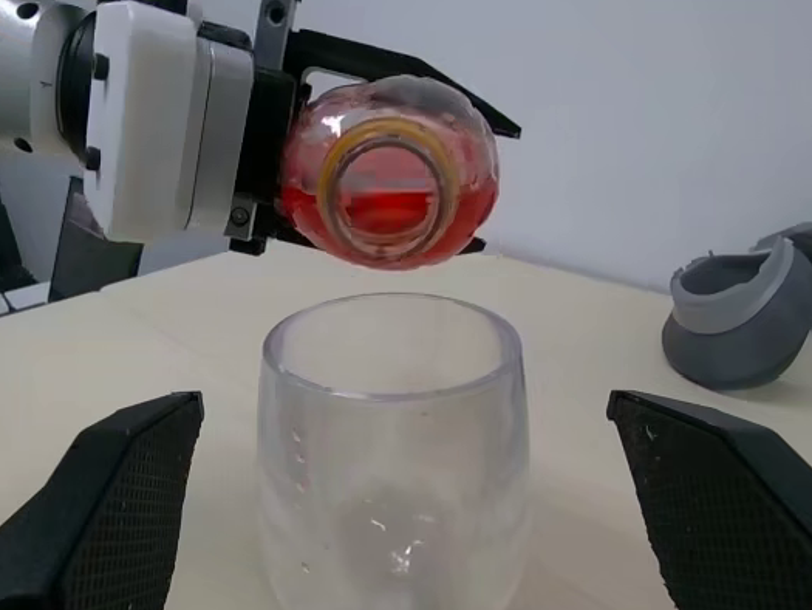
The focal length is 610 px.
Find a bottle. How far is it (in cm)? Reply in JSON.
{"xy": [418, 211], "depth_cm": 15.2}
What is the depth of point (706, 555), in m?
0.077
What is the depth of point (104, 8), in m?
0.152
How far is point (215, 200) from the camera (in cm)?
17.1
